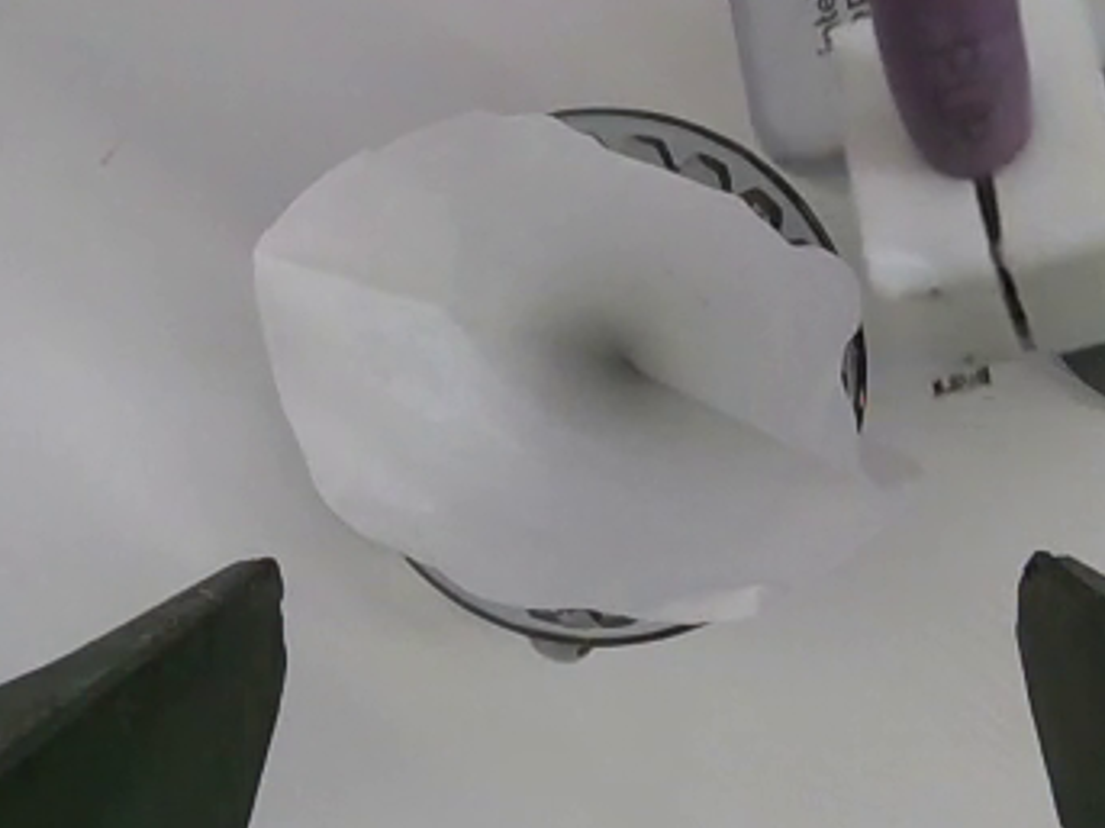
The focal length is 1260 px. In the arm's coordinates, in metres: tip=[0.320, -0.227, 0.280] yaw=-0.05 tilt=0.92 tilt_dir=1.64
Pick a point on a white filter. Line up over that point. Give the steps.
White filter: pixel (558, 365)
Spot straight below the gripper: (730, 541)
Error right in the picture ≈ -0.047 m
Error up in the picture ≈ 0.039 m
Picture right, in the arm's axes = (cos(yaw), sin(yaw)) = (cos(-0.05), sin(-0.05)) = (0.999, -0.050)
Picture up, in the arm's axes = (-sin(yaw), cos(yaw)) = (0.050, 0.999)
Move = error right · picture right + error up · picture up = -0.047 · (0.999, -0.050) + 0.039 · (0.050, 0.999) = (-0.045, 0.041) m
New position = tip + move = (0.320, -0.227) + (-0.045, 0.041) = (0.275, -0.186) m
Length of the move = √((-0.045)² + 0.041²) = 0.061 m
Already lined up (within 0.02 m)? 0.061 ≥ 0.02, so no
